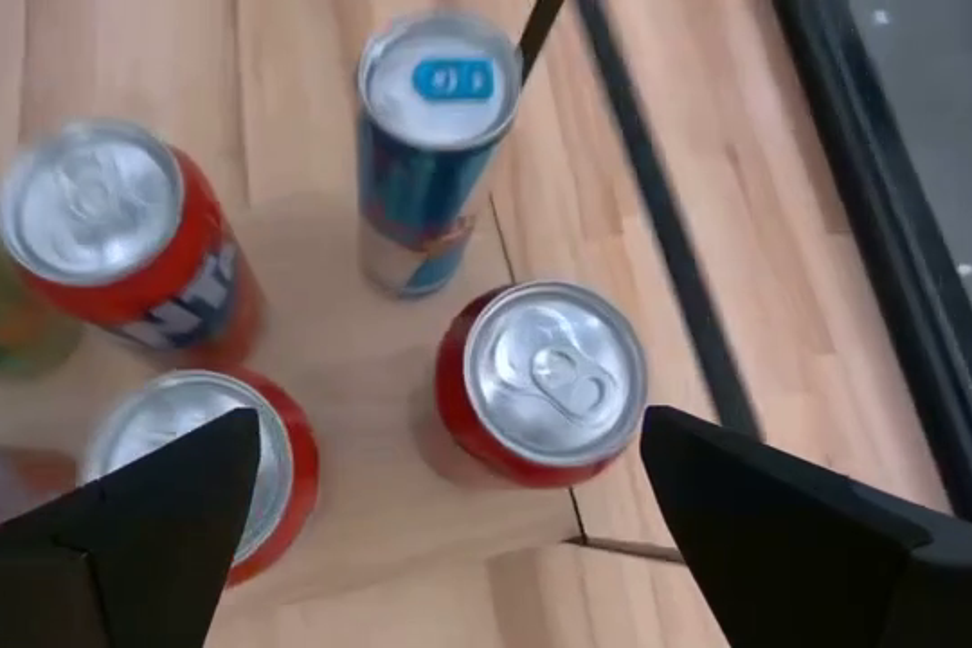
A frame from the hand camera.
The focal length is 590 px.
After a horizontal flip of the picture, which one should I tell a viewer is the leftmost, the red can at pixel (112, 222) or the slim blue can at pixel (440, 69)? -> The slim blue can
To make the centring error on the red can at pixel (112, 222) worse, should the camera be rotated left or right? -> Right
